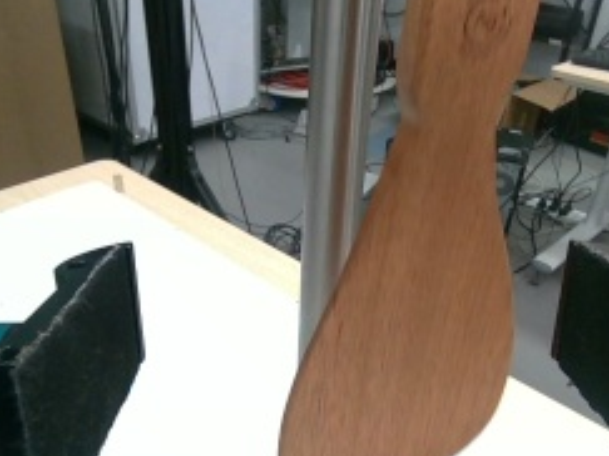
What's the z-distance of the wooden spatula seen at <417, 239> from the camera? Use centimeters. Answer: 12.5cm
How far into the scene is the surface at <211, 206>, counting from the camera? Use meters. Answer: 1.672m
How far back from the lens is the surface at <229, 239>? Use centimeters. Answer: 64.1cm
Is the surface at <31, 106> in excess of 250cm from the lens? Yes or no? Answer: No
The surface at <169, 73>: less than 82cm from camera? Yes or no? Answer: No
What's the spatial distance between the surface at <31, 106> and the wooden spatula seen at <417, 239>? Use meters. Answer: 2.093m
